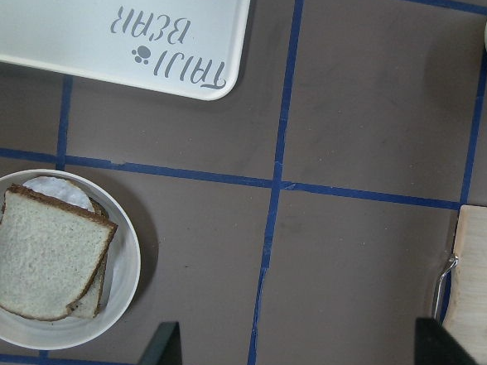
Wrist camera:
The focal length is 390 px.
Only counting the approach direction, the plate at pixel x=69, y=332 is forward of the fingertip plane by 0.26 metres.
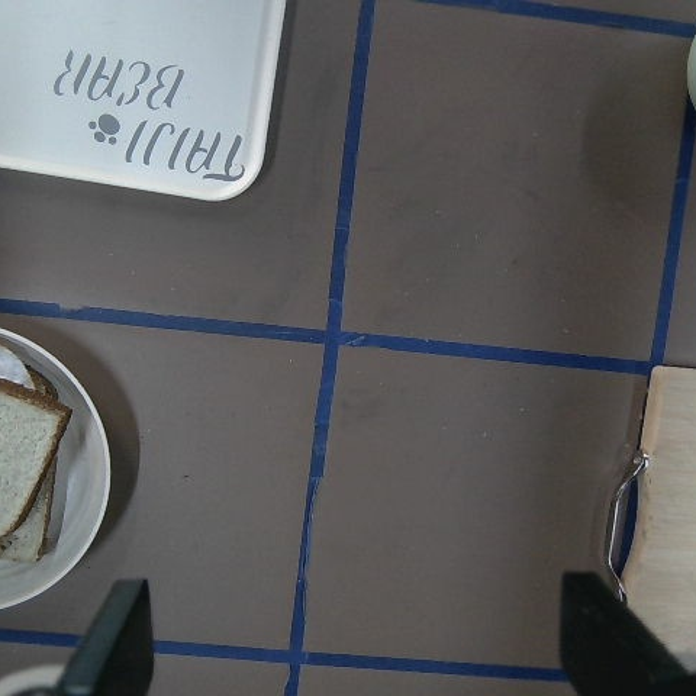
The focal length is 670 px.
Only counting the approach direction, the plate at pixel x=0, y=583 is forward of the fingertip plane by 0.30 metres.
